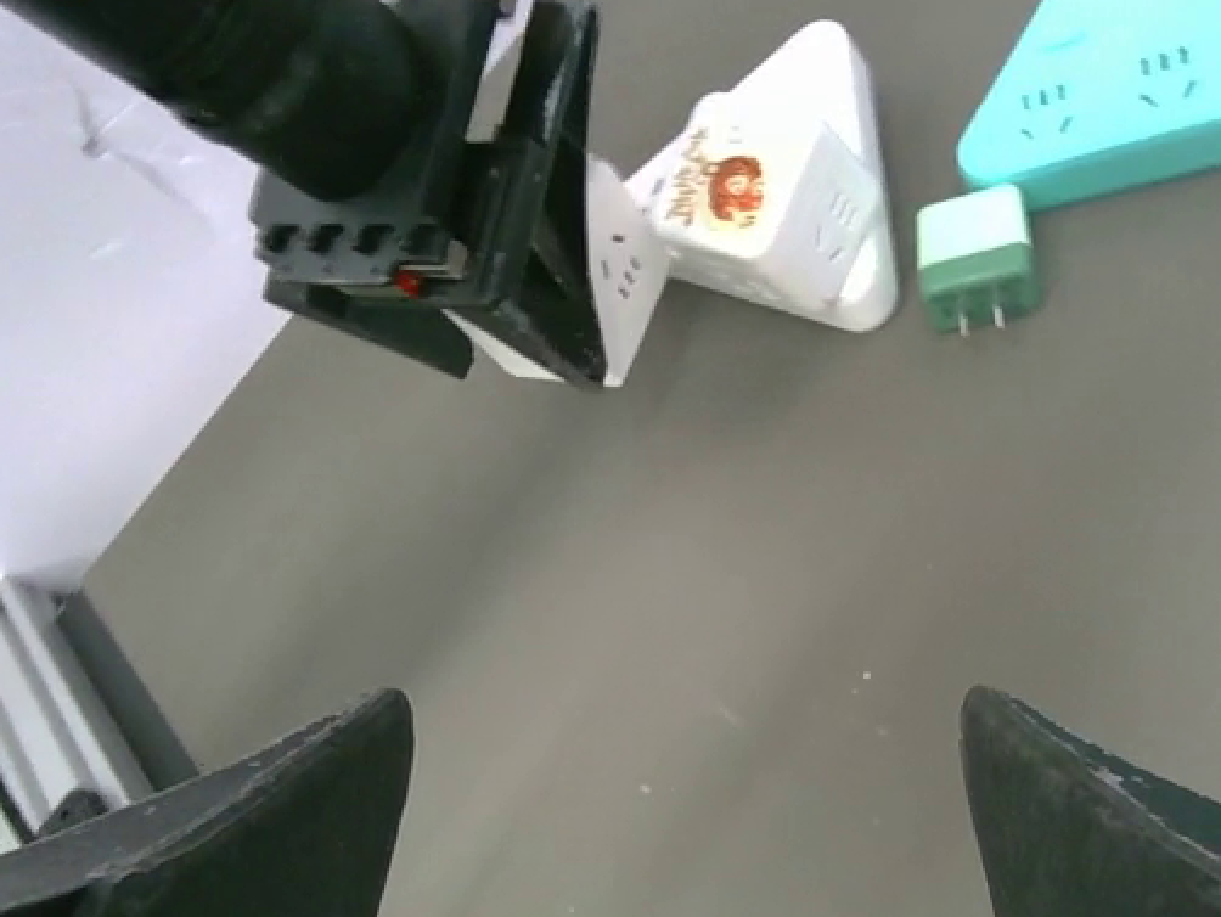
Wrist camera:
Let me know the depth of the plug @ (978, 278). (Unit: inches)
13.9 in

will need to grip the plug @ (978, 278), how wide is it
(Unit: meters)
0.042 m

